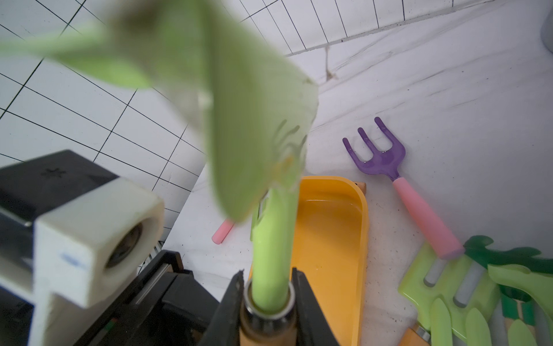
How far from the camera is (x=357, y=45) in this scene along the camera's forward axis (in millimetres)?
472

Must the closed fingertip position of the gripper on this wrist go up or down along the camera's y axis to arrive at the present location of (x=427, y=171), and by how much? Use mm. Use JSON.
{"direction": "up", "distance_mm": 53}

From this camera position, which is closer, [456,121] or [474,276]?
[474,276]

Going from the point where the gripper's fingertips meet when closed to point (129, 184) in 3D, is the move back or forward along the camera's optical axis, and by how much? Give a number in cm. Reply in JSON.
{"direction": "back", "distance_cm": 2.7}

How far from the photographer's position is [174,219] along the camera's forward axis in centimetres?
74.7

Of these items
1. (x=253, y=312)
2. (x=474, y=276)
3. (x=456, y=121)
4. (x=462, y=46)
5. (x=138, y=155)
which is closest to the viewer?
(x=253, y=312)

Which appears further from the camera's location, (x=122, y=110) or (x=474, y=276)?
(x=122, y=110)

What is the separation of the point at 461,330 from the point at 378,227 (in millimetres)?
121

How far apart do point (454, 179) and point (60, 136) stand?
84.2cm

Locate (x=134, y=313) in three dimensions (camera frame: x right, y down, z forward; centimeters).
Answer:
(-5.8, 5.7, 8.3)

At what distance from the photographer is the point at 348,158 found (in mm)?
363

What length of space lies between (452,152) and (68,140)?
2.748ft

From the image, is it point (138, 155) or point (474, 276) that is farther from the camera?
point (138, 155)

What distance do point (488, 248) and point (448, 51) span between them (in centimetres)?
30.4

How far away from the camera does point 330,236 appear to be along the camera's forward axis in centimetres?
32.1

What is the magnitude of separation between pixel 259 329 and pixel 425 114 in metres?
0.378

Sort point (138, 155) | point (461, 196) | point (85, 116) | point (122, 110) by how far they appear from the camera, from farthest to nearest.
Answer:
1. point (138, 155)
2. point (122, 110)
3. point (85, 116)
4. point (461, 196)

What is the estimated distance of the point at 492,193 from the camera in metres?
0.227

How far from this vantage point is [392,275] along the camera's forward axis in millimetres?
253

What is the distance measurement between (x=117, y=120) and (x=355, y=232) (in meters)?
0.691

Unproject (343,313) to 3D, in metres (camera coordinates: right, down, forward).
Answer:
(0.101, 0.180, 0.266)

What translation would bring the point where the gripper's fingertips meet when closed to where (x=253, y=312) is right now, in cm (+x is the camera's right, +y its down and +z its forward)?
(-0.6, -0.5, -2.6)

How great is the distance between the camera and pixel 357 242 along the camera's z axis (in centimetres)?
29.1

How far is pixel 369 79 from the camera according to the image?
40.7 cm

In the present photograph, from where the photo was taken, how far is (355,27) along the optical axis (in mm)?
502

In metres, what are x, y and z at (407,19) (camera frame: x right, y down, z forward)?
(0.308, -0.320, 0.431)

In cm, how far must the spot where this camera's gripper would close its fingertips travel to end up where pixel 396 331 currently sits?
23.7
